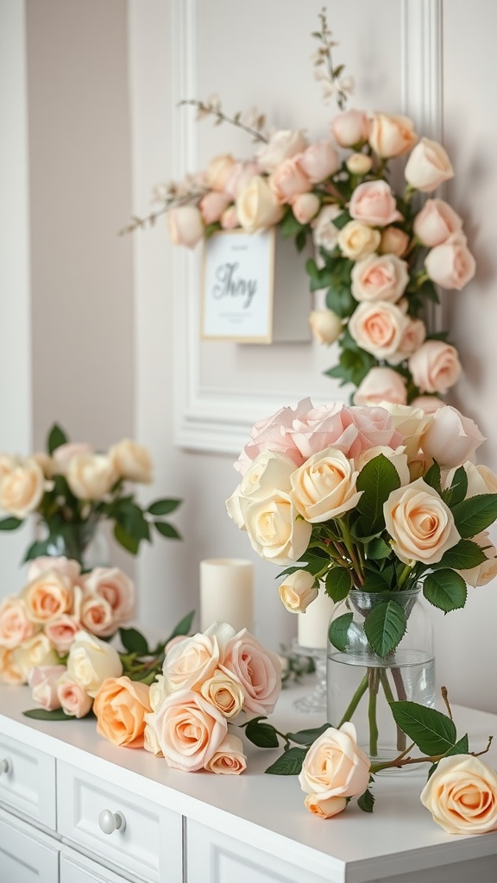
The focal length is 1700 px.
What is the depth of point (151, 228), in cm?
243.2
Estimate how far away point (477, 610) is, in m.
1.897
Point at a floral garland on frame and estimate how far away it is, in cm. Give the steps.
Pixel: (345, 232)
Opposite edges: (217, 98), (458, 377)
Size in the image = sqrt((458 - 217)**2 + (377 - 98)**2) = 369 px
Actual size ~ 41.7 cm
Depth = focal length * actual size / size in the image = 1700 * 41.7 / 369 = 192.1 cm
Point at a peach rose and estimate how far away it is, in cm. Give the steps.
Pixel: (254, 672)
Opposite edges: (237, 632), (270, 713)
Size in the image = sqrt((270 - 237)**2 + (713 - 632)**2) = 87 px
Actual size ~ 8.5 cm
Depth = focal length * actual size / size in the image = 1700 * 8.5 / 87 = 166.1 cm
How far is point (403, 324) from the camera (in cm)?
185.8
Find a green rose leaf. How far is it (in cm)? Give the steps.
Pixel: (425, 727)
Opposite edges: (390, 703), (453, 746)
Size in the image = sqrt((453 - 390)**2 + (746 - 703)**2) = 76 px
Actual size ~ 6.9 cm
Depth = focal length * actual size / size in the image = 1700 * 6.9 / 76 = 154.3 cm
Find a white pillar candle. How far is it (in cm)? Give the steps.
Pixel: (226, 592)
Opposite edges: (223, 558), (235, 630)
Size in the image = sqrt((235 - 223)**2 + (630 - 558)**2) = 73 px
Actual size ~ 8.5 cm
Depth = focal length * actual size / size in the image = 1700 * 8.5 / 73 = 197.9 cm
